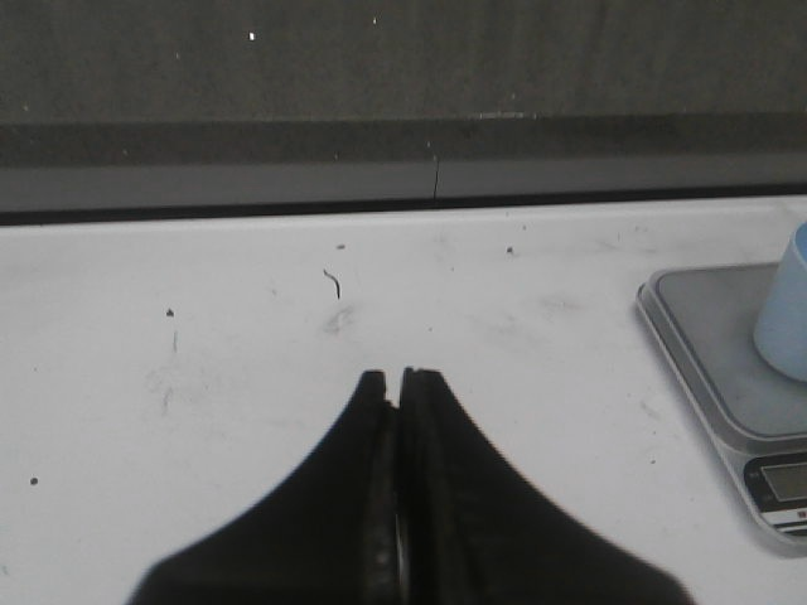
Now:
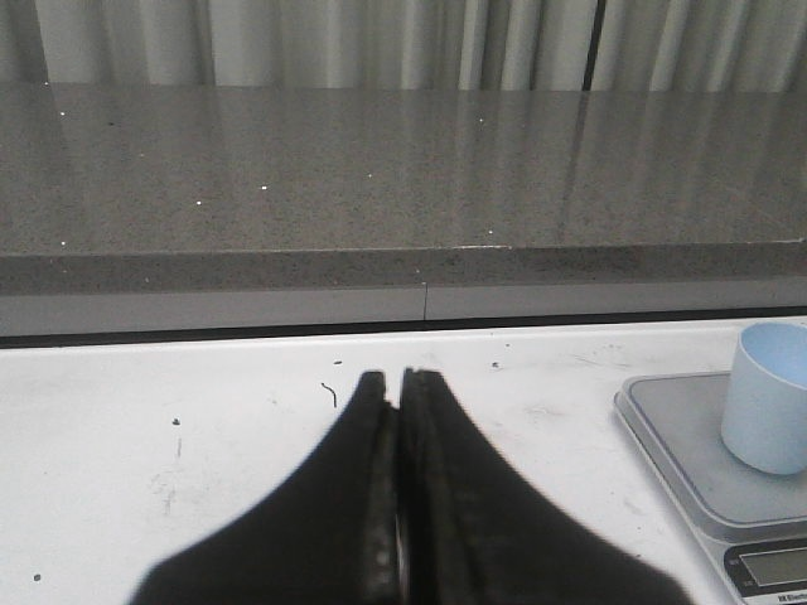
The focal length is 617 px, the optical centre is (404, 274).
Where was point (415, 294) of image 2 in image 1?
[425, 169]
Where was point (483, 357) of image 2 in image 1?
[497, 241]
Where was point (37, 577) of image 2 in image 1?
[34, 481]
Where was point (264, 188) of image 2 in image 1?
[252, 37]
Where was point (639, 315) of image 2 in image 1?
[671, 191]
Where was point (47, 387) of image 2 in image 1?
[29, 271]
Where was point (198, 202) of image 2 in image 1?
[177, 55]
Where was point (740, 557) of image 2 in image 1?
[762, 470]
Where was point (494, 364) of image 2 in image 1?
[509, 250]
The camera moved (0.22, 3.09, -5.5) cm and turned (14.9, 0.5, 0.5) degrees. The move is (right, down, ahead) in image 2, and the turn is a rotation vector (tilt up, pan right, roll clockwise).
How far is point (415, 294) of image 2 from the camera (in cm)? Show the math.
In image 1: (425, 169)
Lens distortion: small
Without the rotation = (425, 169) rotated by (-14.9, -0.5, -0.5) degrees = (419, 330)
Shift in y = 330 - 294 = 36 px
Pixels from centre = 330 - 274 = 56 px
Depth = (focal length * move down - pixels from centre * move ahead) / shift = (617 * 3.09 - 56 * (-5.5)) / 36 = (1906.53 - (-308)) / 36 = 2214.53 / 36 = 61.5 cm
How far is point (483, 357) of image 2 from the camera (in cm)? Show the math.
In image 1: (497, 241)
Lens distortion: small
Without the rotation = (497, 241) rotated by (-14.9, -0.5, -0.5) degrees = (494, 402)
Shift in y = 402 - 357 = 45 px
Pixels from centre = 402 - 274 = 128 px
Depth = (focal length * move down - pixels from centre * move ahead) / shift = (617 * 3.09 - 128 * (-5.5)) / 45 = (1906.53 - (-704)) / 45 = 2610.53 / 45 = 58.0 cm
